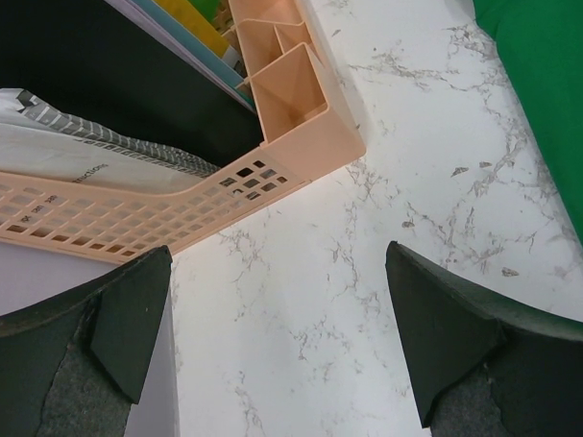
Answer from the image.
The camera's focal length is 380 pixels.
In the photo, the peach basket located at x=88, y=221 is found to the left of the gripper.
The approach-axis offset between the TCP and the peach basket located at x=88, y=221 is 0.142 m.
